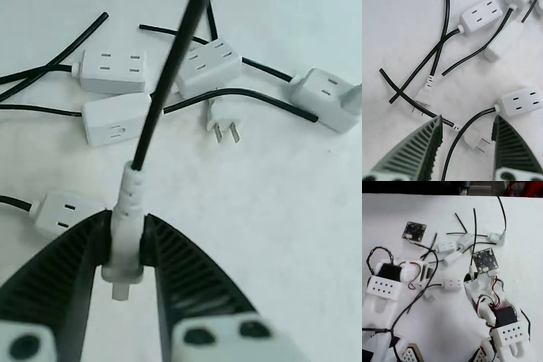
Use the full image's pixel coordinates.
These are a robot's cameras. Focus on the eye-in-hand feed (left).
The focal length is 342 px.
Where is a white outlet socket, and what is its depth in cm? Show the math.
Location: (66, 211)
Endpoints: (34, 225), (83, 197)
Apparent span = √((83 − 34)² + (225 − 197)²) = 56 px
Physical span ≈ 3.5 cm
Distance from the camera = focal length × physical span / apparent span = 342 × 3.5 / 56 = 21.4 cm
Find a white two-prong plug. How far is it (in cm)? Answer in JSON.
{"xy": [123, 260], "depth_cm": 12.3}
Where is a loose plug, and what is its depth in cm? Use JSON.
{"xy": [224, 124], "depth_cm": 26.0}
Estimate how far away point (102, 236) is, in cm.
12.1
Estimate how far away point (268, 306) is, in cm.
21.6
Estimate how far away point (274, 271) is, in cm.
22.4
